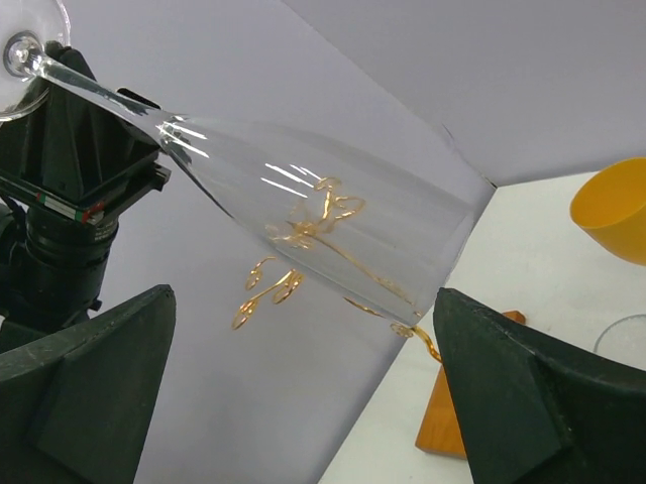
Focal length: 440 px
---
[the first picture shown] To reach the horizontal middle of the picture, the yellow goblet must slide left.
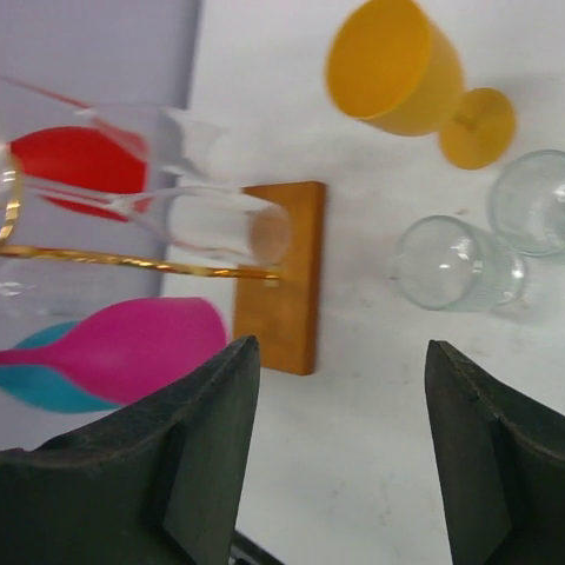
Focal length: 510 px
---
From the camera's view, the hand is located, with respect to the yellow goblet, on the left.
